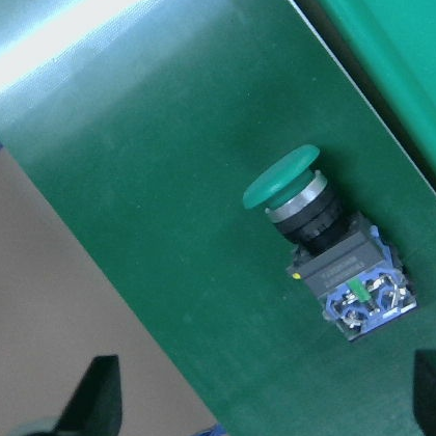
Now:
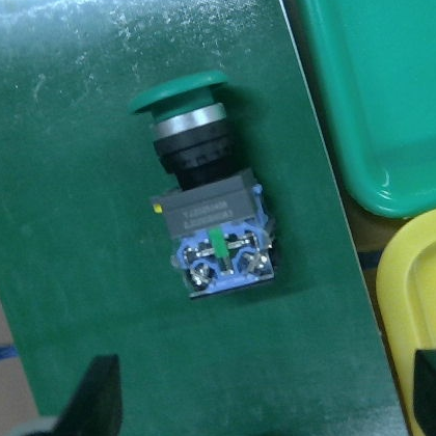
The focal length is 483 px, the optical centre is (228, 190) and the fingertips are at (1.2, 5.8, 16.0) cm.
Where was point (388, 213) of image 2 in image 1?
out of view
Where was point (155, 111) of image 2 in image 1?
[269, 201]
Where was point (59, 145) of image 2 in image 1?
[189, 241]
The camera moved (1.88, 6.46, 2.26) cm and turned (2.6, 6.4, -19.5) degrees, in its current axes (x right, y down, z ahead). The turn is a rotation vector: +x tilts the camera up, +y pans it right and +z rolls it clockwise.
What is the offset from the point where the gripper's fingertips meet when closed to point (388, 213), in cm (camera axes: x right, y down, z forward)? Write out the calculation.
In image 1: out of view, so can't triangulate
Depth by eye ≈ 22.8 cm
Right of the camera = (x - centre x) × depth / focal length = (388 - 228) × 22.8 / 483 = 7.6 cm
Down from the camera = (y - centre y) × depth / focal length = (213 - 190) × 22.8 / 483 = 1.1 cm
Offset = (right, down, depth) - fingertips = (7.6, 1.1, 22.8) - (1.2, 5.8, 16.0) = (6.4, -4.7, 6.8) cm
Is that point where the fingertips would close? no
